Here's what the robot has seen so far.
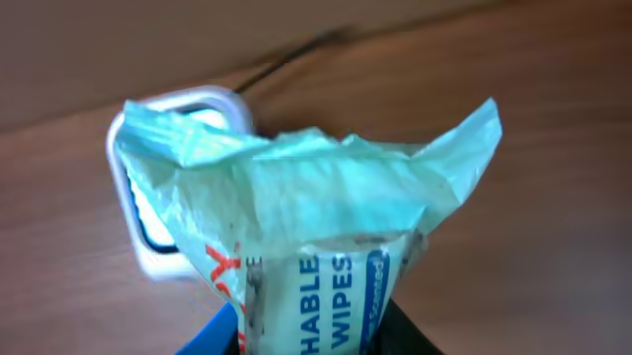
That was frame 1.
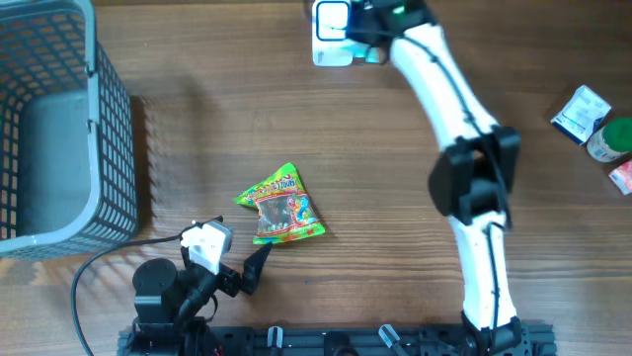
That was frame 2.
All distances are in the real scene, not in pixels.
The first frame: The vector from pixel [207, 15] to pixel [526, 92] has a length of 28.7 centimetres.
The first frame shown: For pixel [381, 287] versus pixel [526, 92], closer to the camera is pixel [381, 287].
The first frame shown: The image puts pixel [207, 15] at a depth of 30.7 centimetres.
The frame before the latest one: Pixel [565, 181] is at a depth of 22.3 centimetres.
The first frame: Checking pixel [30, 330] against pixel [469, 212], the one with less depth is pixel [469, 212].
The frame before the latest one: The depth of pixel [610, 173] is 21.9 centimetres.
